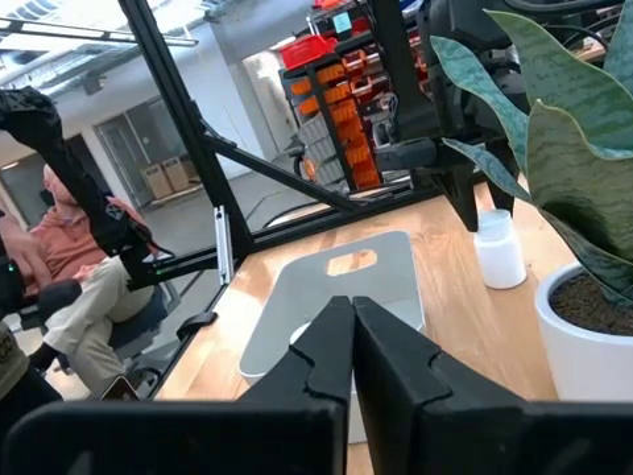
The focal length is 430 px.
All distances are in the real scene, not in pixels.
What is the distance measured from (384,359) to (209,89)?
5003 millimetres

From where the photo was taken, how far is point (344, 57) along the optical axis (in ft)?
8.464

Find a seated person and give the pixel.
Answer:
(81, 264)

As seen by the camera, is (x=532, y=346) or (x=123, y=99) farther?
(x=123, y=99)

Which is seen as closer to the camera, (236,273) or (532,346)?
(532,346)

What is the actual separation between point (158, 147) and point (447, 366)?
16.498 feet

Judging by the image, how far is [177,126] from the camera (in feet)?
2.474

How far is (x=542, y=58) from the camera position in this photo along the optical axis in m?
0.180

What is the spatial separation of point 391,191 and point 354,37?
204.9 centimetres

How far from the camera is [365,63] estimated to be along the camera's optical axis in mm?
2504

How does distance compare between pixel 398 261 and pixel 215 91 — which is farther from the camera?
pixel 215 91

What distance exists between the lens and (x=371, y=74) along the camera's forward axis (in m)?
2.530

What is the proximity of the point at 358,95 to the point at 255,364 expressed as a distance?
8.154 ft

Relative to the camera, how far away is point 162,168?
4.706 m

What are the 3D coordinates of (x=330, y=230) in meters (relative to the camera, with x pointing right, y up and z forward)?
(0.025, 0.013, 0.784)

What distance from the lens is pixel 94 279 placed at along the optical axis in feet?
5.355

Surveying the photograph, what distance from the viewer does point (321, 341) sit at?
0.077 meters

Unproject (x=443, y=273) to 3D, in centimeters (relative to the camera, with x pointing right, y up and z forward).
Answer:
(14.7, -4.2, 49.8)
